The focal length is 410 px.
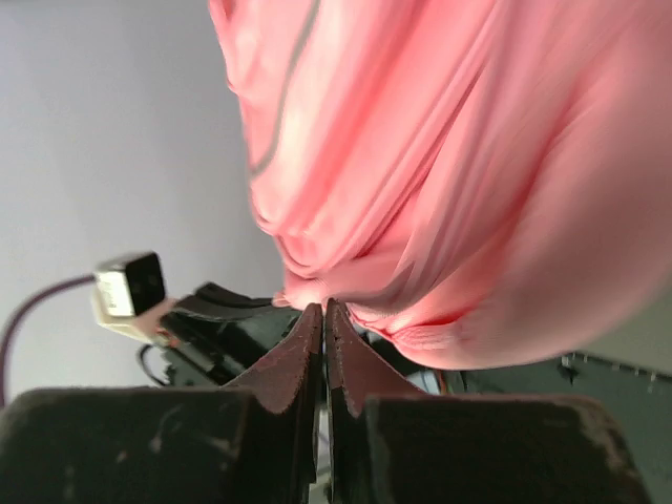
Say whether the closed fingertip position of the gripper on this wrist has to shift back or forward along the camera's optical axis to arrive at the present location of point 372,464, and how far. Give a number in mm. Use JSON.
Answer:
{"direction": "back", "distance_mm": 116}

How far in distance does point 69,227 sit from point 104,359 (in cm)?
25.0

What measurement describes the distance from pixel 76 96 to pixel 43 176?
0.159 m

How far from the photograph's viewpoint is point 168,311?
291mm

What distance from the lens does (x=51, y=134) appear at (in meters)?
0.738

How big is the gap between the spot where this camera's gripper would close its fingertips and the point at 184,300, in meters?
0.183

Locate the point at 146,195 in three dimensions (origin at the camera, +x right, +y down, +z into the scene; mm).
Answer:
(-355, -112, 768)

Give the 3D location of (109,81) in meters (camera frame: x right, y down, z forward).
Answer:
(-0.420, -0.324, 0.756)

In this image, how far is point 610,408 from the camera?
0.257m

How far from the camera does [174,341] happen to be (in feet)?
0.934

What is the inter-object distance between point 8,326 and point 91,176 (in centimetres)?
30.0

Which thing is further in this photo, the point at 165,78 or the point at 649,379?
the point at 165,78

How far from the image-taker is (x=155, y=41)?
2.533 ft

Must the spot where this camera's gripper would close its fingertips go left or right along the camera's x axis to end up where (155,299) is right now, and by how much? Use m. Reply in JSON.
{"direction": "left", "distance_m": 0.135}

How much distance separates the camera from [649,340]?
0.718 ft

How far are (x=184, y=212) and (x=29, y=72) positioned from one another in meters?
0.363

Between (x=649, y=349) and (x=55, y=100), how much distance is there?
3.011 ft

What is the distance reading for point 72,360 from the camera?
73.9cm

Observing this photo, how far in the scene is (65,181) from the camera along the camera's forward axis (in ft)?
2.433

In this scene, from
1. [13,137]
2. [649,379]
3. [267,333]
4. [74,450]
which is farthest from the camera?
[13,137]

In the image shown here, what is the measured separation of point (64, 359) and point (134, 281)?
585 mm

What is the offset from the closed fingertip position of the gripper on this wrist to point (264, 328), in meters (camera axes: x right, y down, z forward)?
(-0.047, 0.031, 0.139)

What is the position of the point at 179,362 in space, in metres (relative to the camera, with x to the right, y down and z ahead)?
(-0.109, 0.074, 0.284)

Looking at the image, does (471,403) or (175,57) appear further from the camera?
(175,57)

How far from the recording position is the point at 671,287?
0.652 feet

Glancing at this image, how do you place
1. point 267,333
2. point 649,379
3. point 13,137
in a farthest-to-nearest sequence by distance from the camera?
point 13,137, point 267,333, point 649,379

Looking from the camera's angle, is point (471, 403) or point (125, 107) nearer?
point (471, 403)
